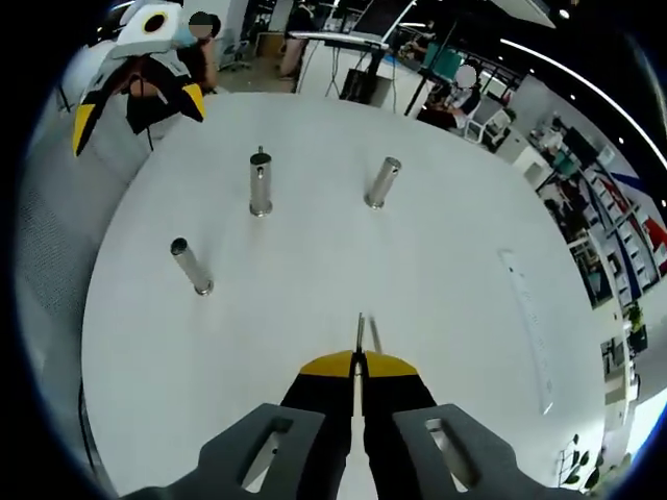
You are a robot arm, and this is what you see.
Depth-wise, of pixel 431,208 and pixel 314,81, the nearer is pixel 431,208.
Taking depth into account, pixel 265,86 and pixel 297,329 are 314 cm apart.
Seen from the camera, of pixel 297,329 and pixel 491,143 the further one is pixel 491,143.
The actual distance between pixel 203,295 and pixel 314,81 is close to 178 cm.
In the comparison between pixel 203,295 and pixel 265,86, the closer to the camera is pixel 203,295.
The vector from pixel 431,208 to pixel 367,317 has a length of 20 cm.
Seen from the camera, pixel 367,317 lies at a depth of 19 cm.
